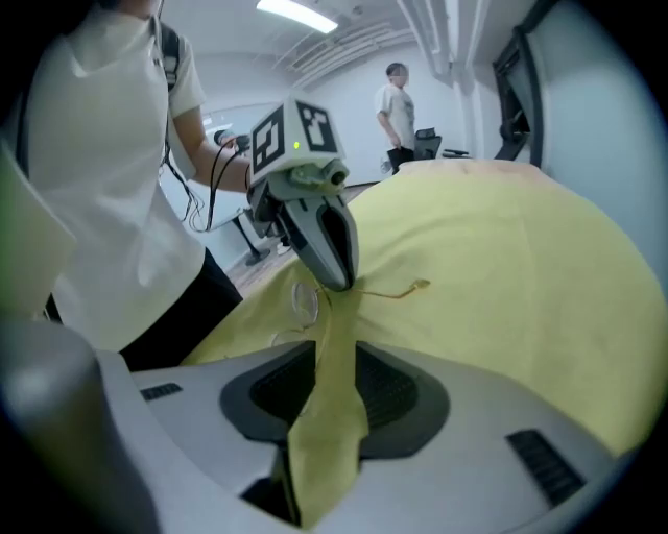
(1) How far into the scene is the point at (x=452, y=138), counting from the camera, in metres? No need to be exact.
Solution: 1.62m
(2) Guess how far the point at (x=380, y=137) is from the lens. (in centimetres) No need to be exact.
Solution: 224cm
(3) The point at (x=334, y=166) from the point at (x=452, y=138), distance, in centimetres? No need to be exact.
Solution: 290cm
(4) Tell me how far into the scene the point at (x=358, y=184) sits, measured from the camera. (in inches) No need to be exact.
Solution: 123in
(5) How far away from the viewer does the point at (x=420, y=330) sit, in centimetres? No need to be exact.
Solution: 12cm
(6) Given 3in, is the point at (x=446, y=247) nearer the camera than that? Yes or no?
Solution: No
